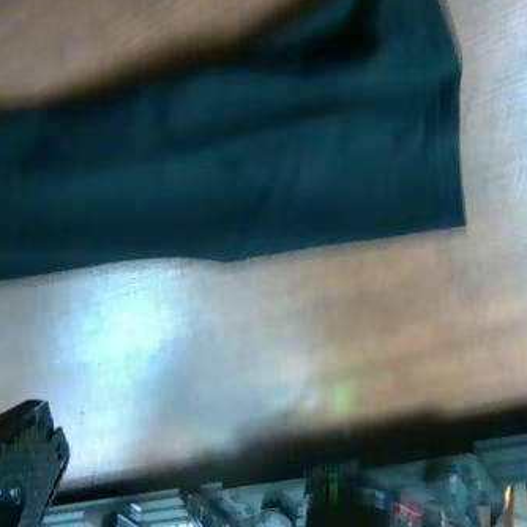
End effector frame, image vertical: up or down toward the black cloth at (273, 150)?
Up
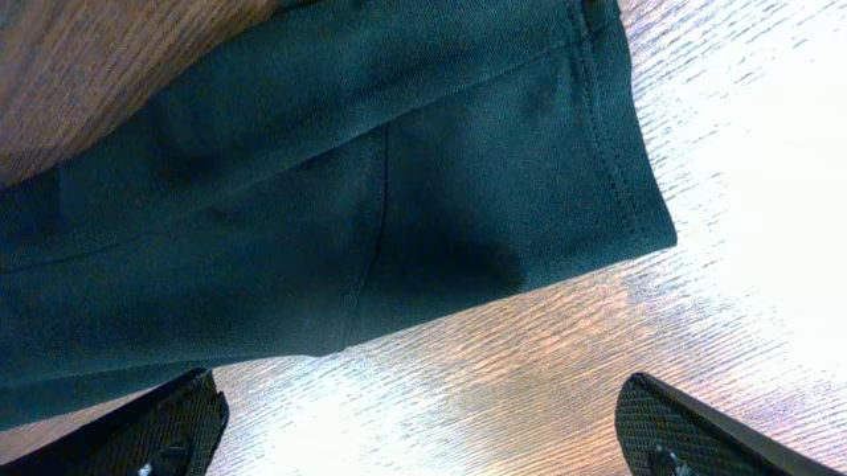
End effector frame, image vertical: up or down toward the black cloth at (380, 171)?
Up
